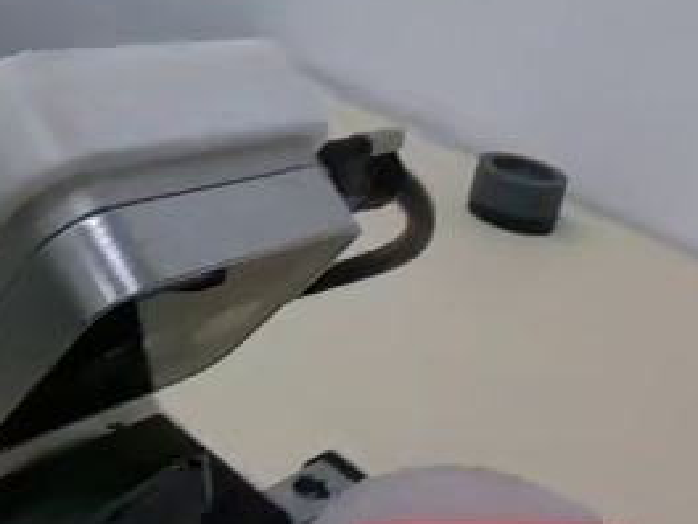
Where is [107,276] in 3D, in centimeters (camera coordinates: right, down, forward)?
(-2.3, 0.2, 10.3)

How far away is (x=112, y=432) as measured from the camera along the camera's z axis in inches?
6.15

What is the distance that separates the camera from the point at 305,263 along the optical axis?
0.412 ft

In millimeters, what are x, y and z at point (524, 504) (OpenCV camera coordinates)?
(18, 24, 102)

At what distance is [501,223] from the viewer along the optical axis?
678 mm

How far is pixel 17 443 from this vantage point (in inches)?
5.18

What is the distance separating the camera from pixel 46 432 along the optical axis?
0.440ft

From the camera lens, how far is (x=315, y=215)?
0.121 metres

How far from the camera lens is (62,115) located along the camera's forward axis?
106 millimetres

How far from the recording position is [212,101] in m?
0.117

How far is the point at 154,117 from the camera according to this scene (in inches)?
4.38
